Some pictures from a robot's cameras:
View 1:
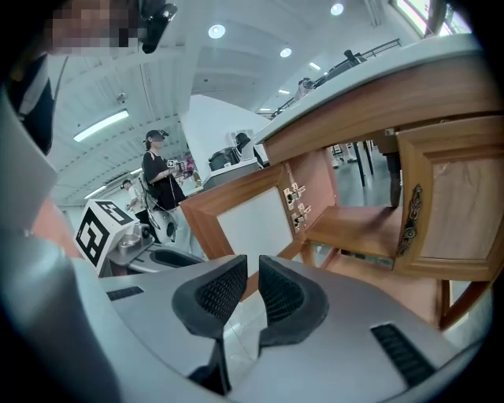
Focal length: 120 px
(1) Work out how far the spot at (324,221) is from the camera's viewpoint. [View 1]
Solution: 406 mm
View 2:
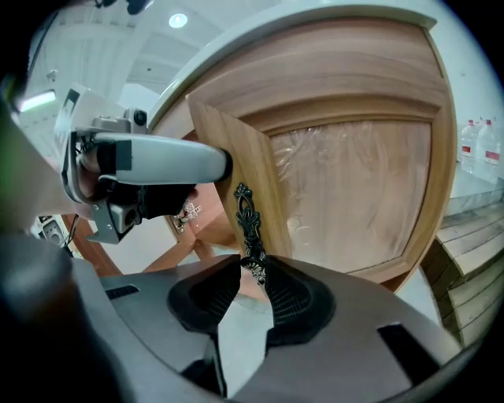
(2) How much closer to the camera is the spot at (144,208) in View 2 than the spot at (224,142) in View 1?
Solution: 3399 mm
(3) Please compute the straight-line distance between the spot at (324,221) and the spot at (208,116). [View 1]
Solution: 4241 mm
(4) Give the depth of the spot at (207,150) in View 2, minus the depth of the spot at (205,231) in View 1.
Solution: -154 mm
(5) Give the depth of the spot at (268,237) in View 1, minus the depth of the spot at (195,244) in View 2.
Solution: -57 mm
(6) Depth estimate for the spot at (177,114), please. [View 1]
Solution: 2520 mm
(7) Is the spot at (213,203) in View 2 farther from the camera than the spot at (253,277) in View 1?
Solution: yes
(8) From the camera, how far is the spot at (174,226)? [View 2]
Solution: 298 mm
